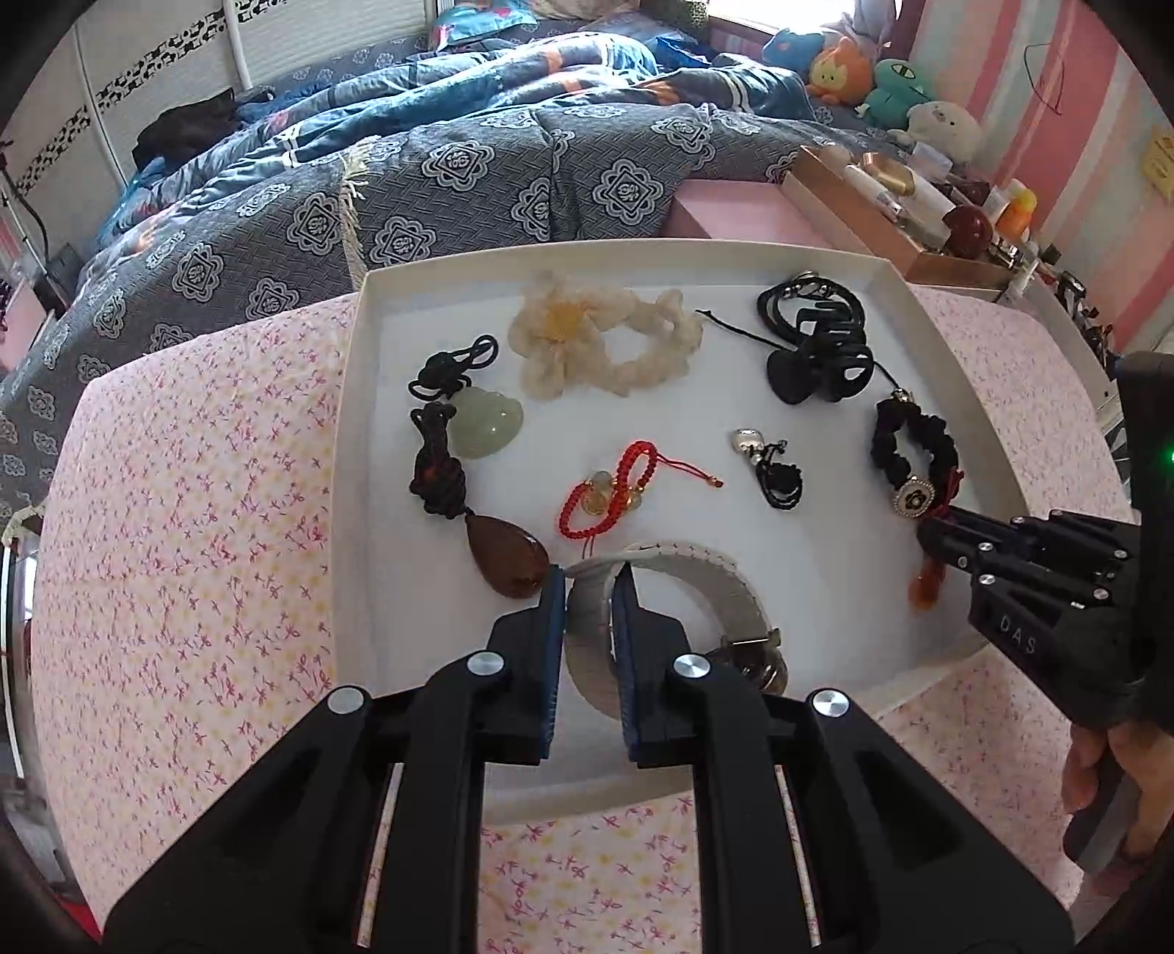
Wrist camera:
**Question:** Asked which side of the jade pendant at pixel (485, 428) the gold-faced watch is on, which answer would be the truth, right or left?
**Answer:** right

**Question:** If the picture were gradually cropped from its right side, which of the orange bead at pixel (924, 591) or the jade pendant at pixel (485, 428) would survive longer?
**Answer:** the jade pendant

**Question:** Suppose the white tray at pixel (353, 439) gets flicked horizontally so it leaves the picture as soon as possible. Does it go right or left?
**Answer:** left

**Question:** Turn the image a quarter turn anticlockwise: which of the cream scrunchie or the orange bead at pixel (924, 591) is then nearer the left-hand edge?
**Answer:** the cream scrunchie

**Question:** Turn this photo 90° to the right: does the gold-faced watch end up above or below the orange bead at pixel (924, 591)?
**Answer:** above

